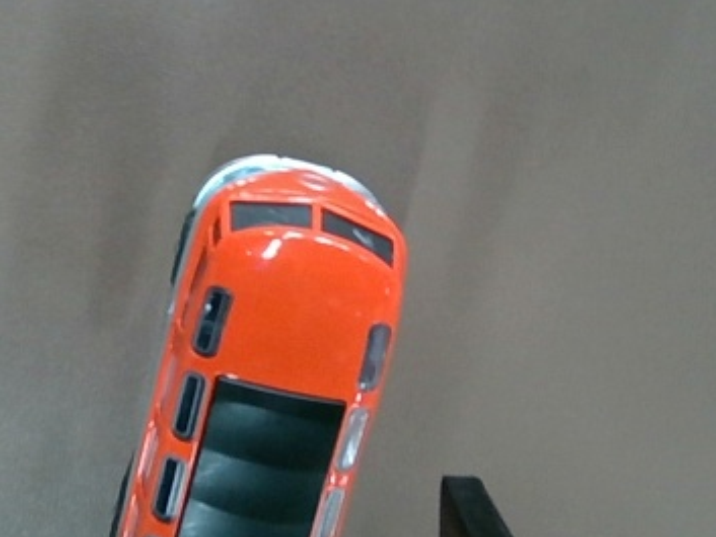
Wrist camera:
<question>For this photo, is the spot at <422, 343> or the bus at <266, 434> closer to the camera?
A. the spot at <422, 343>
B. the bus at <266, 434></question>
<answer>B.</answer>
